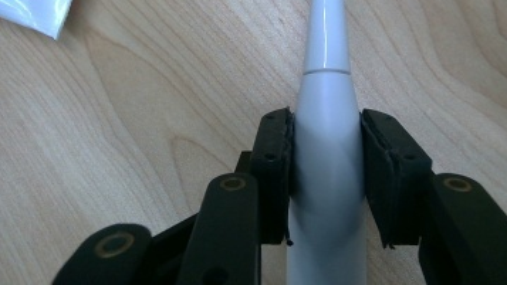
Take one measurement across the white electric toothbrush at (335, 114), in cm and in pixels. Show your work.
True size ≈ 1.8 cm
Opposite edges: (296, 114), (358, 114)
Size in the image = 358 - 296 = 62 px
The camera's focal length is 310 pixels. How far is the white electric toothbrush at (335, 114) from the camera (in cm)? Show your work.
Depth = focal length * true size / size in the image = 310 * 1.8 / 62 = 9.0 cm
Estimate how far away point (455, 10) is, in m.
0.115
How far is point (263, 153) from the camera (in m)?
0.074
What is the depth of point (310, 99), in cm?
8.8
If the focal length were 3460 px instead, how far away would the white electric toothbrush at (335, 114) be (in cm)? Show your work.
Depth = focal length * true size / size in the image = 3460 * 1.8 / 62 = 100.5 cm
